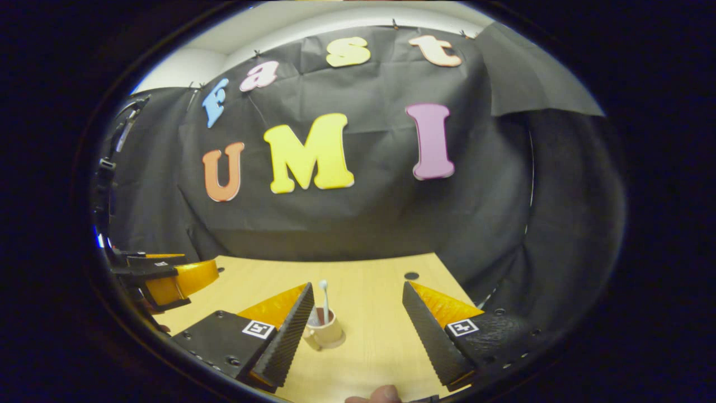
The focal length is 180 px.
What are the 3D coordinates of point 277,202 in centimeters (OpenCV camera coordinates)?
(-31.8, -1.7, 65.1)

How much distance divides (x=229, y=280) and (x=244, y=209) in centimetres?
35.8

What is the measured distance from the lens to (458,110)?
1.683 feet

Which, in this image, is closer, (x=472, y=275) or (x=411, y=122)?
(x=411, y=122)

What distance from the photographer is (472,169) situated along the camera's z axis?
55.8 cm

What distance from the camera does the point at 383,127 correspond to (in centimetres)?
56.4

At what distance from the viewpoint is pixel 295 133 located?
0.602 m

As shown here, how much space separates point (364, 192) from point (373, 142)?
0.203 meters

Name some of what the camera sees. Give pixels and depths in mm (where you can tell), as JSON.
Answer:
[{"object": "toothbrush", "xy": [325, 308]}, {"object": "cup", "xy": [326, 332], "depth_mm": 281}]

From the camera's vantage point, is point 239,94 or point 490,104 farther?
point 239,94

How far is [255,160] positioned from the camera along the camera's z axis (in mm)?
624

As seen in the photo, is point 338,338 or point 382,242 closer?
point 338,338

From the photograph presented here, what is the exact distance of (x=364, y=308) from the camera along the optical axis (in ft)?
1.438

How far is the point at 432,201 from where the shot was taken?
0.611 m

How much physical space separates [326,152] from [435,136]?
1.282ft

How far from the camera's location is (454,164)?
56.3cm

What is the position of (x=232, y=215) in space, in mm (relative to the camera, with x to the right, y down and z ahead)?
(-573, 44, 667)

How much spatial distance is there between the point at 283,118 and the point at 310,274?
0.706 m
